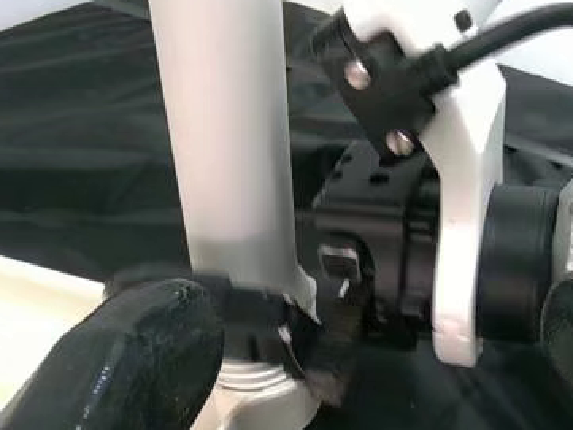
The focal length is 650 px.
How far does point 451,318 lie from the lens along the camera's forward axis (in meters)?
0.20

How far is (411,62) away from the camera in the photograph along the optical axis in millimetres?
166

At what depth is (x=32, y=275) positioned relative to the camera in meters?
0.30

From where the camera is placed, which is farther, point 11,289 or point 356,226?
point 11,289

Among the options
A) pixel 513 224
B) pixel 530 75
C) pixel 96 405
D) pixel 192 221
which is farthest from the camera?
pixel 530 75

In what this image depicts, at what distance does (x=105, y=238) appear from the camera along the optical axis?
1.264 ft

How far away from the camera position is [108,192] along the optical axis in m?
0.42

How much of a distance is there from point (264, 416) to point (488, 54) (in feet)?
0.52

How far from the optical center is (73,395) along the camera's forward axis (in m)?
0.06

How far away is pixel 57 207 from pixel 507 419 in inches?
11.78

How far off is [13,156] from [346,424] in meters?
0.31

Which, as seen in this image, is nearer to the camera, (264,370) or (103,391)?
(103,391)

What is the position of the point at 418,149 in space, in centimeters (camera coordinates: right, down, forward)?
(4.3, -2.1, 20.7)

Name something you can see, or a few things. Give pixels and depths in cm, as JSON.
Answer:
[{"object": "socket", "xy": [246, 389], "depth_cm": 24.3}]

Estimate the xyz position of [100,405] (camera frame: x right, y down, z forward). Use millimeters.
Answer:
(-18, 19, 64)

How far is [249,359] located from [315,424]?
0.05 m

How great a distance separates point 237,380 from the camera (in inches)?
9.57

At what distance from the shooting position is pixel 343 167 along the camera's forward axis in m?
0.23
